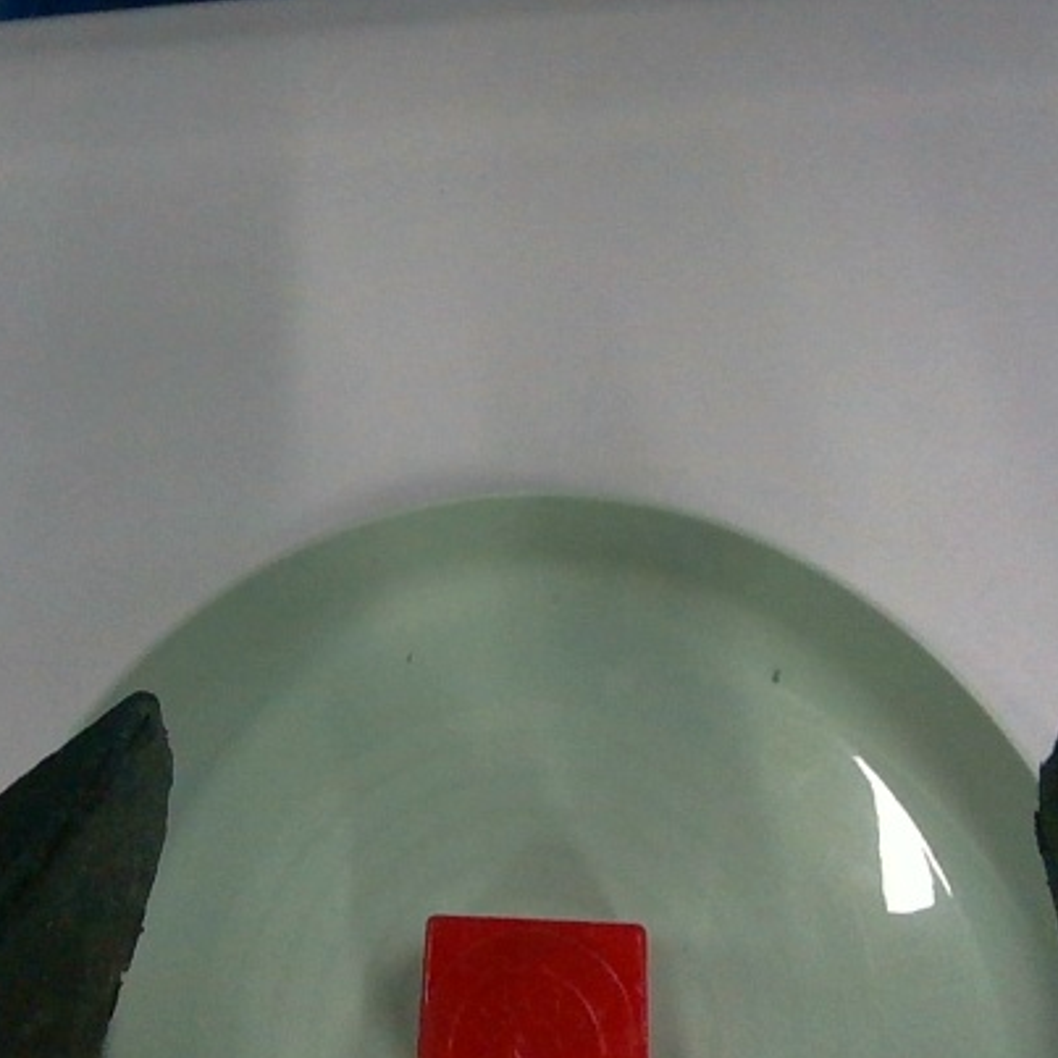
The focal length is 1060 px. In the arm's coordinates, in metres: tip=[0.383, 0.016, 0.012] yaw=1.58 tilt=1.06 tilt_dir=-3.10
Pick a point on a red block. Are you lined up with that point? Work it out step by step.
Red block: at (534, 1006)
Spot straight below the gripper: (593, 901)
Error right in the picture ≈ -0.010 m
Error up in the picture ≈ -0.019 m
Picture right, in the arm's axes = (cos(yaw), sin(yaw)) = (cos(1.58), sin(1.58)) = (-0.009, 1.000)
Picture up, in the arm's axes = (-sin(yaw), cos(yaw)) = (-1.000, -0.009)
Move = error right × picture right + error up × picture up = -0.010 × (-0.009, 1.000) + (-0.019) × (-1.000, -0.009) = (0.019, -0.010) m
Target = tip + move = (0.383, 0.016) + (0.019, -0.010) = (0.402, 0.006) m
Length of the move = √(0.019² + (-0.010)²) = 0.021 m
Lined up (within 0.02 m)? 0.021 ≥ 0.02, so no
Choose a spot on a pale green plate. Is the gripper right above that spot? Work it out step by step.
Pale green plate: at (518, 607)
Spot straight below the gripper: (593, 901)
Error right in the picture ≈ -0.014 m
Error up in the picture ≈ 0.053 m
Picture right, in the arm's axes = (cos(yaw), sin(yaw)) = (cos(1.58), sin(1.58)) = (-0.009, 1.000)
Picture up, in the arm's axes = (-sin(yaw), cos(yaw)) = (-1.000, -0.009)
Move = error right × picture right + error up × picture up = -0.014 × (-0.009, 1.000) + 0.053 × (-1.000, -0.009) = (-0.053, -0.014) m
Target = tip + move = (0.383, 0.016) + (-0.053, -0.014) = (0.330, 0.002) m
Length of the move = √((-0.053)² + (-0.014)²) = 0.055 m
Lined up (within 0.02 m)? 0.055 ≥ 0.02, so no
